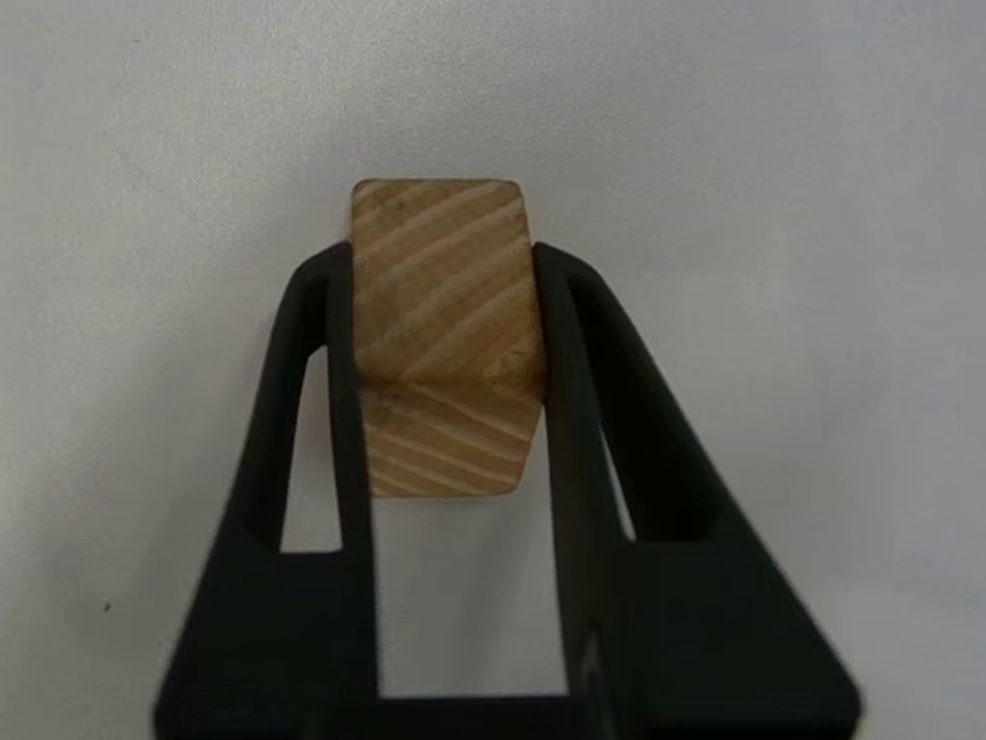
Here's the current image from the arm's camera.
How wide does the hand have to open to take the pale wooden block at (449,326), in inches? 0.9 inches
wondering how long the pale wooden block at (449,326) is
(Unit: inches) 1.7 inches
